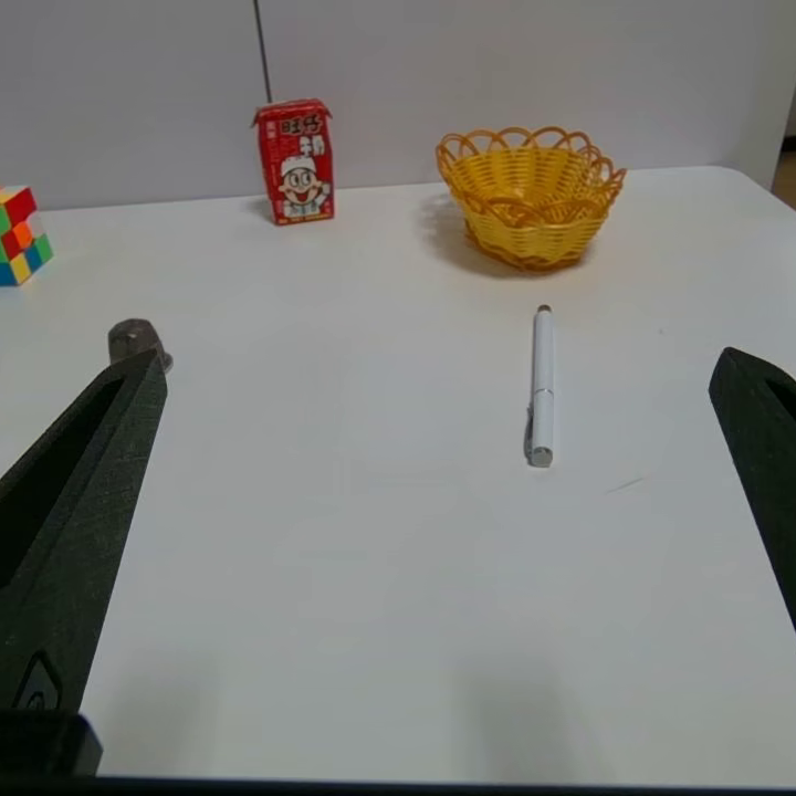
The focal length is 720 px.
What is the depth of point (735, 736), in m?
0.200
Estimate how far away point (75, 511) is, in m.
0.083
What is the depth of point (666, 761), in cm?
19.6
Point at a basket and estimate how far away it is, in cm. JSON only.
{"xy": [532, 180], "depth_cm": 55.5}
